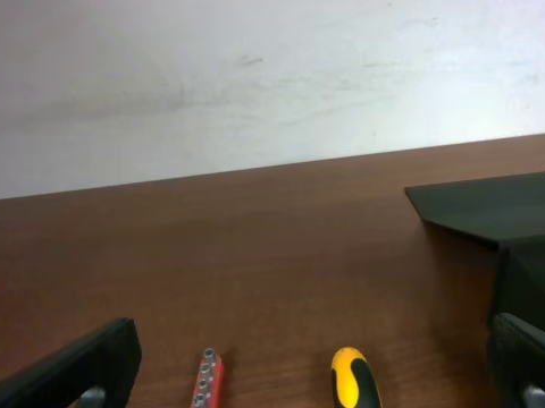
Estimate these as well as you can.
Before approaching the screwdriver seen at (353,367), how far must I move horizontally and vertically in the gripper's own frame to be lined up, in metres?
Move 0.026 m to the right and 0.134 m down.

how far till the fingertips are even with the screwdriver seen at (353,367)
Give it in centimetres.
10.2 cm forward.

